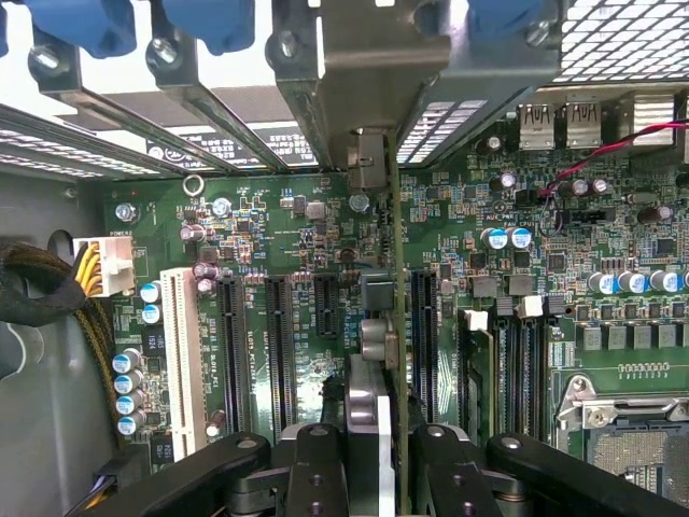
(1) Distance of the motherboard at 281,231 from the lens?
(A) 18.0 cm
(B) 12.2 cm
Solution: (A) 18.0 cm
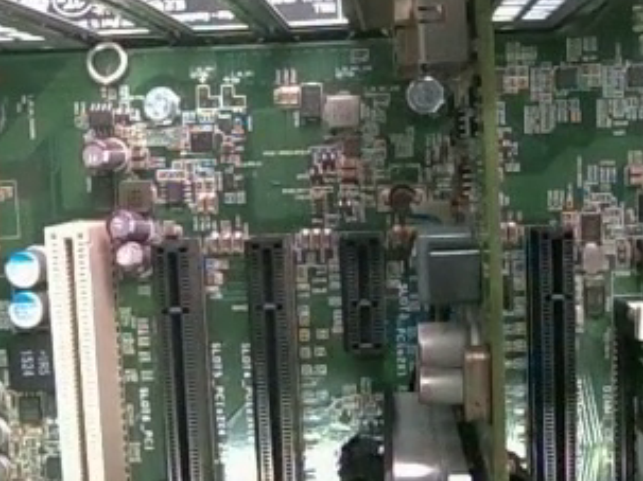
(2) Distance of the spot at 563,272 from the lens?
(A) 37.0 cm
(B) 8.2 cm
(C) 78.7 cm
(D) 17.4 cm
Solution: (D) 17.4 cm
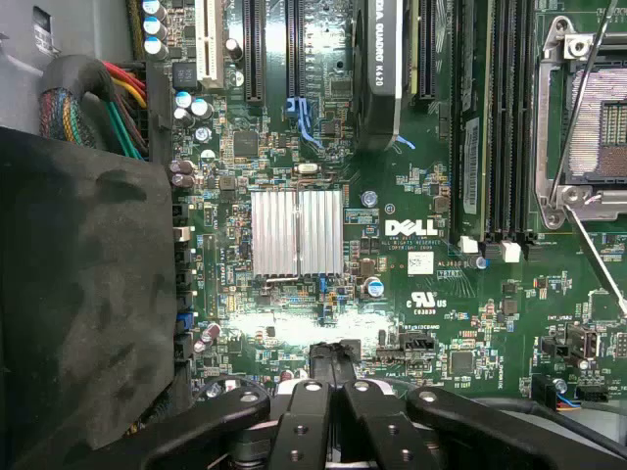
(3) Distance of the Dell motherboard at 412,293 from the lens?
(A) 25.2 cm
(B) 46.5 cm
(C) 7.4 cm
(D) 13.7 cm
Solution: (A) 25.2 cm
